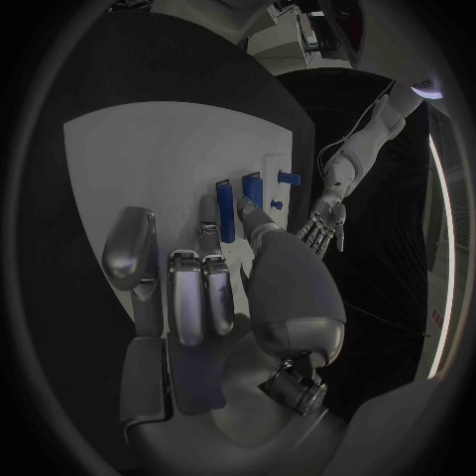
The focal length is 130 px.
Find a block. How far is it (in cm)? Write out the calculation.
Location: (250, 188)
Opposite edges: (243, 190), (262, 190)
Size in pixels = 262 - 243 = 19 px
Real size ~ 2.5 cm
Distance from the camera = focal length * real size / size in pixels = 130 * 2.5 / 19 = 17.1 cm
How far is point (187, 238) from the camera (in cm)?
13.8
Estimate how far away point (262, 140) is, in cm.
20.1
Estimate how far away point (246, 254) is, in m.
0.236
